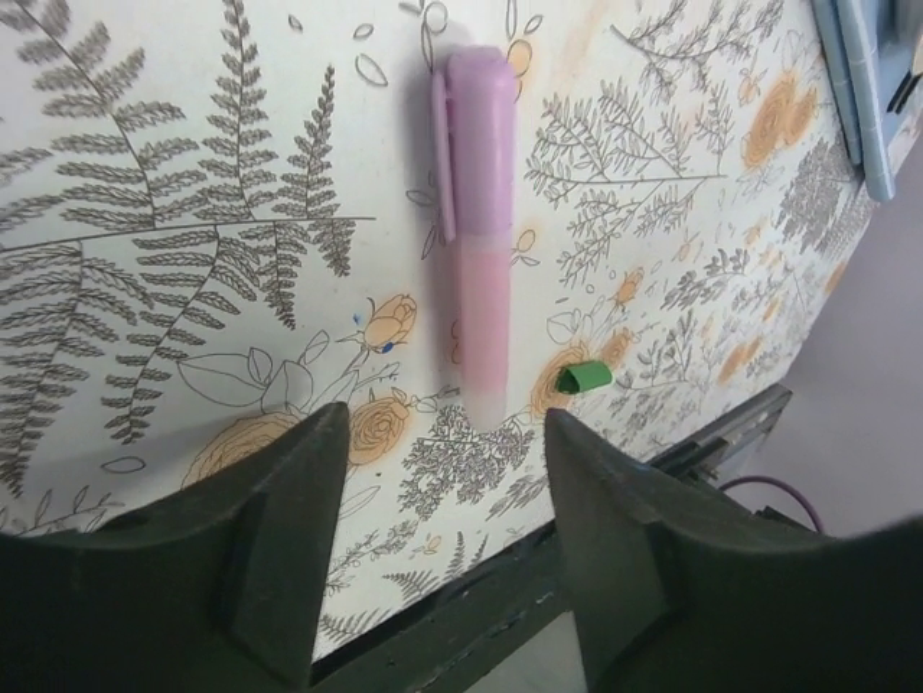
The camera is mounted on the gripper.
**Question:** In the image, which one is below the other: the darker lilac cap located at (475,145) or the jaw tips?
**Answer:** The jaw tips

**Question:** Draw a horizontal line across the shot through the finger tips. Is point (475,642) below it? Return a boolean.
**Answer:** True

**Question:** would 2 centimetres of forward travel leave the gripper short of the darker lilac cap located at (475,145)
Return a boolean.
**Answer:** True

